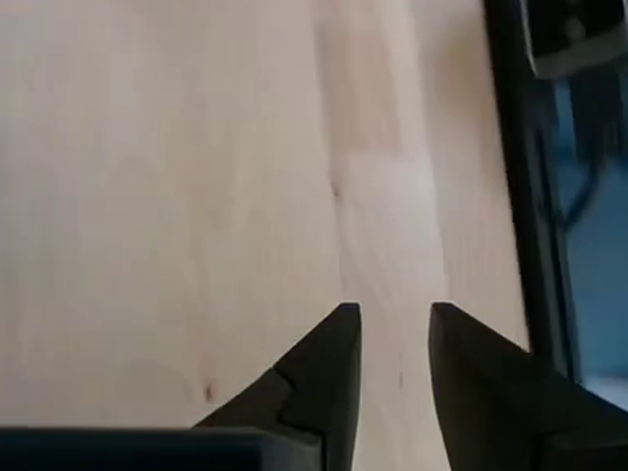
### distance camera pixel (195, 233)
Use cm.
14.6 centimetres

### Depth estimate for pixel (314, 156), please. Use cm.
16.7 centimetres

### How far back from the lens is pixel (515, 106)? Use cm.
21.9 centimetres

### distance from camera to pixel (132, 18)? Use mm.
144 millimetres

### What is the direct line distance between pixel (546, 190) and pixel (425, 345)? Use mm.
93 millimetres

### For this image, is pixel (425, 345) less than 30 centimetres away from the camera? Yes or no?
yes

